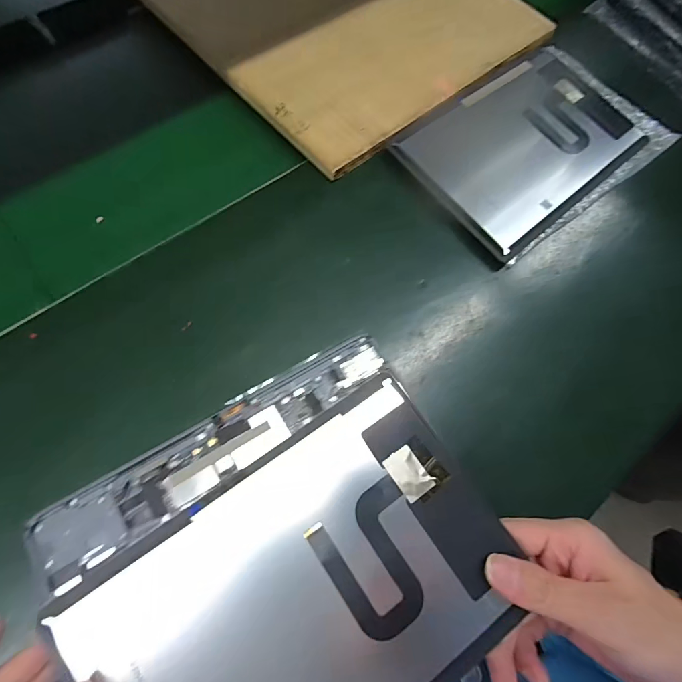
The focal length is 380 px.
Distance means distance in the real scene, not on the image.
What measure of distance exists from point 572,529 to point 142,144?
0.490 metres

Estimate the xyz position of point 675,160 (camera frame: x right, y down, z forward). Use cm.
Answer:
(40.2, -21.6, 46.0)

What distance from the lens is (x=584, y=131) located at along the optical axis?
409 mm

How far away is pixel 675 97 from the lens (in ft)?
1.490

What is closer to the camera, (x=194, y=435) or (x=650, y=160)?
(x=194, y=435)

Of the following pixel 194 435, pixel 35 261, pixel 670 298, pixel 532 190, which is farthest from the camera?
pixel 670 298

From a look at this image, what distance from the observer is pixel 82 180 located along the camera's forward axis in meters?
0.369

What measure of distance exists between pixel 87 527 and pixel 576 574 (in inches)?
11.67

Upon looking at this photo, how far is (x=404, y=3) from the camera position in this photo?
0.424 metres

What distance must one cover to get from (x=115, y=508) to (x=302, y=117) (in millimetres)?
369

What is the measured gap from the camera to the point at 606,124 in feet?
1.375

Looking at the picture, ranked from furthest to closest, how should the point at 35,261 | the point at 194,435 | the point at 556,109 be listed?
the point at 556,109
the point at 35,261
the point at 194,435

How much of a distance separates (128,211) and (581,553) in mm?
451

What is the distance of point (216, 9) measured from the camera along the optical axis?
1.383ft

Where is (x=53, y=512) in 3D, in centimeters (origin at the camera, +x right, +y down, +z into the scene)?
(-18.0, 10.7, 24.0)

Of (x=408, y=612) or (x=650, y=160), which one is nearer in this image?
(x=408, y=612)

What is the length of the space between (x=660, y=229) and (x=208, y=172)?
0.567 m

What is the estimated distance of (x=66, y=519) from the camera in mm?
240

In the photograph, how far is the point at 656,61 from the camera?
1.498 ft

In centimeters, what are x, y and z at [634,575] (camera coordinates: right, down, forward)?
(16.1, 12.9, 21.1)

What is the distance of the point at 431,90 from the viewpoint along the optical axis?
39.8 cm

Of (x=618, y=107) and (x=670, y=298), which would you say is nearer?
(x=618, y=107)

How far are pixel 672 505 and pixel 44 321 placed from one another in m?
1.179
